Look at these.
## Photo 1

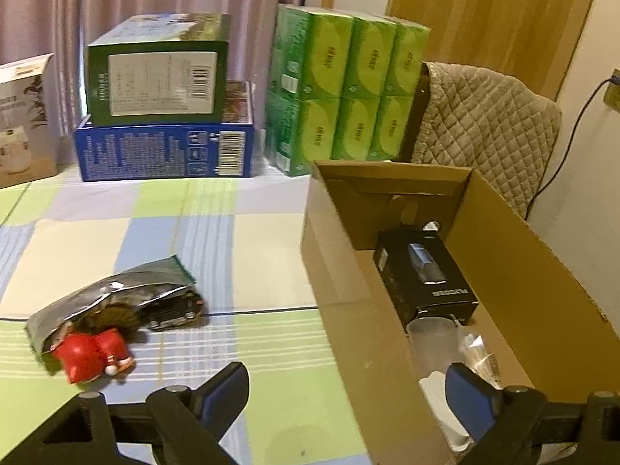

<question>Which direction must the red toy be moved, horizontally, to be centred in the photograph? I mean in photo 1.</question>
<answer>right</answer>
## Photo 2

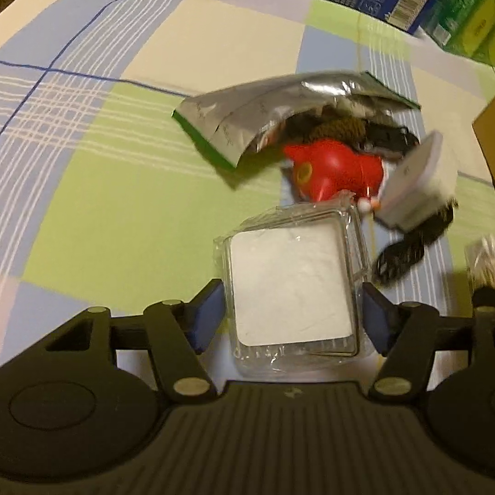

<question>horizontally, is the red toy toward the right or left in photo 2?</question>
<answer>right</answer>
